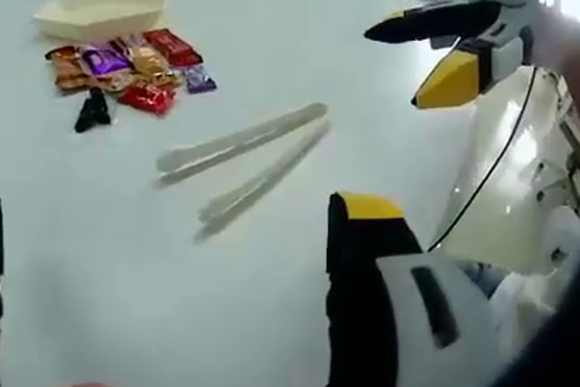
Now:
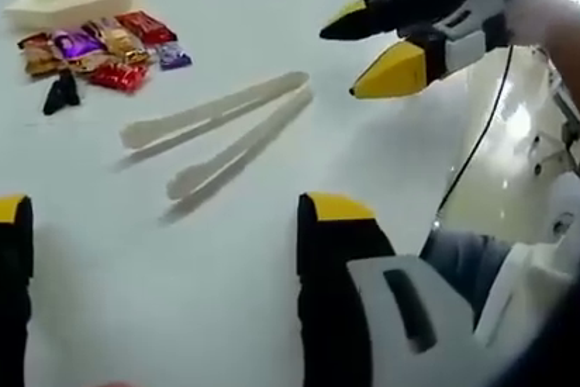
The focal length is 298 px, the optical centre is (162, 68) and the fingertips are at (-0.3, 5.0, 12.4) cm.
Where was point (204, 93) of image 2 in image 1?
[230, 122]
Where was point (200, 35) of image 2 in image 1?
[225, 58]
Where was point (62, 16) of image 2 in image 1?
[91, 30]
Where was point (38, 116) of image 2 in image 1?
[69, 133]
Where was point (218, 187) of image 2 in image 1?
[244, 212]
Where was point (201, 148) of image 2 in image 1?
[230, 176]
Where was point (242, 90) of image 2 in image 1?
[267, 121]
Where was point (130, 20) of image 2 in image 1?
[157, 38]
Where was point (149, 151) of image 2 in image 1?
[179, 175]
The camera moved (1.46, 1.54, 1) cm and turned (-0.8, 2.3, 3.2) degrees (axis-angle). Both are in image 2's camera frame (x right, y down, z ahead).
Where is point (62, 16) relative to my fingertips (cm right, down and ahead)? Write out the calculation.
Same point in image 1: (91, 30)
Lens distortion: too large to triangulate
Estimated depth ≈ 33.6 cm
Right of the camera ≈ -11.8 cm
Down from the camera ≈ -6.2 cm
From the fingertips = (right, down, depth) - fingertips = (-11.8, -6.2, 33.6) - (-0.3, 5.0, 12.4) = (-11.5, -11.2, 21.2) cm
Between the fingers? no
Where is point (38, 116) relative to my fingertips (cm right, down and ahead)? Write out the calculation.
Same point in image 1: (69, 133)
Lens distortion: too large to triangulate
Estimated depth ≈ 20.6 cm
Right of the camera ≈ -9.2 cm
Down from the camera ≈ 3.6 cm
From the fingertips = (right, down, depth) - fingertips = (-9.2, 3.6, 20.6) - (-0.3, 5.0, 12.4) = (-8.9, -1.4, 8.2) cm
Between the fingers? no
